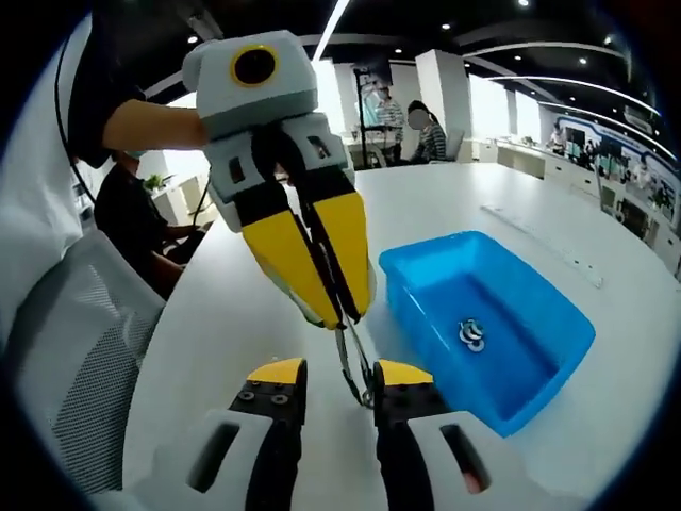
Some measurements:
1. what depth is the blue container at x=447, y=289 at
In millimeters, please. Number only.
212
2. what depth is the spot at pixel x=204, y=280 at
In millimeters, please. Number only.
280
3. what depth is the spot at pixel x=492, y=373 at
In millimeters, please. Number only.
126
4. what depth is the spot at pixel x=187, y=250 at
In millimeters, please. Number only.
703
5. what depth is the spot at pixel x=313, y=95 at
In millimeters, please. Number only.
115
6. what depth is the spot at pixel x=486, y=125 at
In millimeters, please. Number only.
3566
